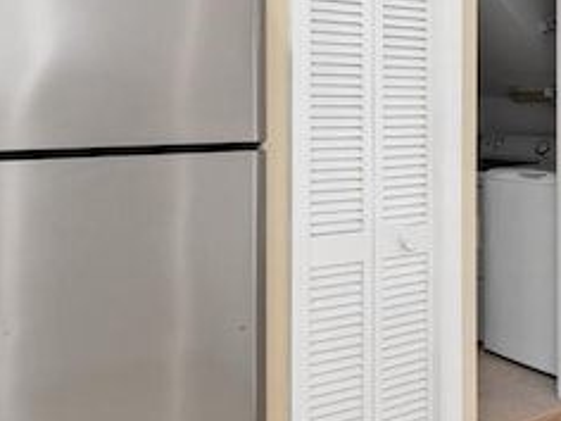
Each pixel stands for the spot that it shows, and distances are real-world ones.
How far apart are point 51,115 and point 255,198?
1.53 feet

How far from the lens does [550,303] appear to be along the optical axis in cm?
356

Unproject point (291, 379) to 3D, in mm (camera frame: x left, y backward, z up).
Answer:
(-41, -2073, -427)

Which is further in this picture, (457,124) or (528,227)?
(528,227)

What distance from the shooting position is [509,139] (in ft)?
15.6

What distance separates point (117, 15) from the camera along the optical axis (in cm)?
160

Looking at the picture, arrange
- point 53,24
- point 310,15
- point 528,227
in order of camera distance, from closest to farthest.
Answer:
1. point 53,24
2. point 310,15
3. point 528,227

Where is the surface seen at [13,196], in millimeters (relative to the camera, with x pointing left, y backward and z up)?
(491, -1551, 37)

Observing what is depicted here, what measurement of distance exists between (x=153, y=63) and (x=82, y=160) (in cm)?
24

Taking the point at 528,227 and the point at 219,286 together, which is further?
the point at 528,227

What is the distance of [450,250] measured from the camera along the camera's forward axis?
229 centimetres

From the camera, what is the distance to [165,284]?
170cm

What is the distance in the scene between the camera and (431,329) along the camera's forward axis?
91.3 inches

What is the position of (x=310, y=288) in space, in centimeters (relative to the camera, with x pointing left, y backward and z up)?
(-9, -210, -20)

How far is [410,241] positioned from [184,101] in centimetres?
87

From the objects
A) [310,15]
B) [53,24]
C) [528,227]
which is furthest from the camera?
[528,227]

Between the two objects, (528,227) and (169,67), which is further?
(528,227)

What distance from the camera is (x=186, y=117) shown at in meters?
1.69

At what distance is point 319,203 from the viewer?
2104 millimetres

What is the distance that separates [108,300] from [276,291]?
51 cm

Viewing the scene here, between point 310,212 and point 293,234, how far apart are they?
85 millimetres

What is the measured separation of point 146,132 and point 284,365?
2.46 feet

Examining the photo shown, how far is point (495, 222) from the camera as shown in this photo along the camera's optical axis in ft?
12.7
